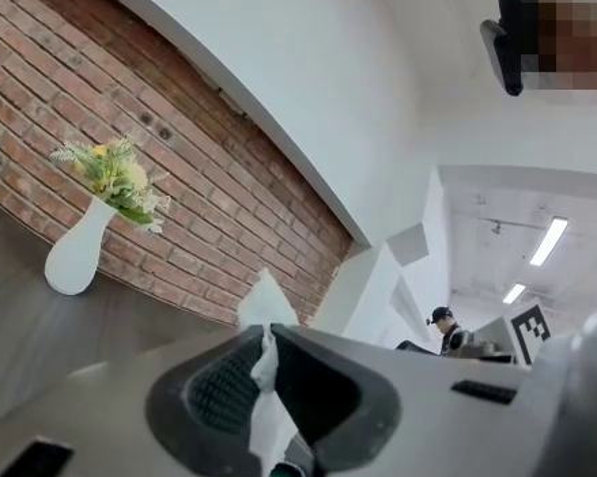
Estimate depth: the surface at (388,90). Approx. 106.5 centimeters.
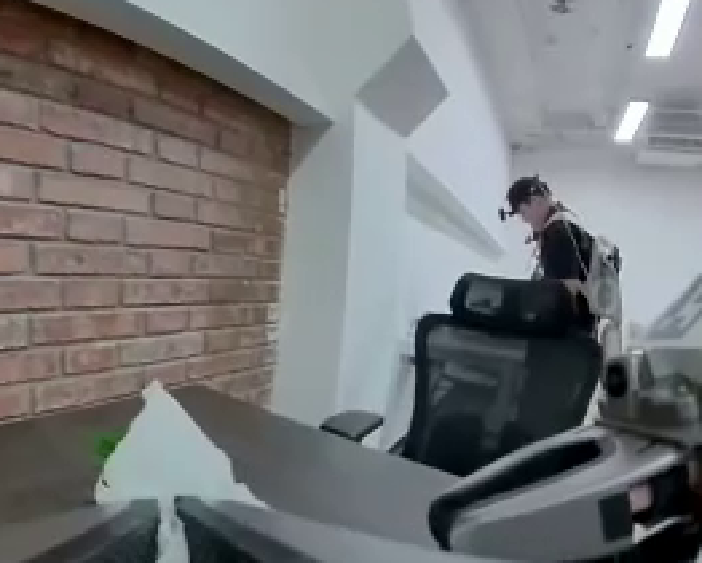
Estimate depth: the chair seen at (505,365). Approx. 120.9 centimeters.
